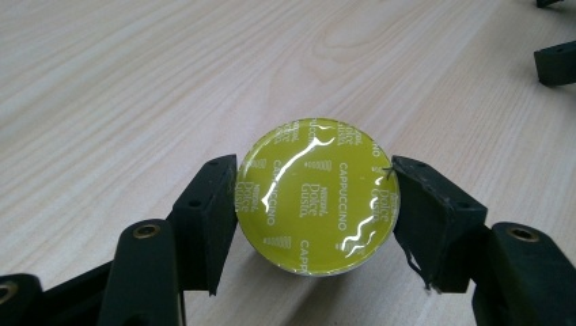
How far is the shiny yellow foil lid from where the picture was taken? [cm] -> I'd say 8.1 centimeters.
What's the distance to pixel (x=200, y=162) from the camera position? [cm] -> It's roughly 14.4 centimeters from the lens.
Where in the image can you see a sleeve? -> I can't answer that: there isn't a sleeve in the photo.
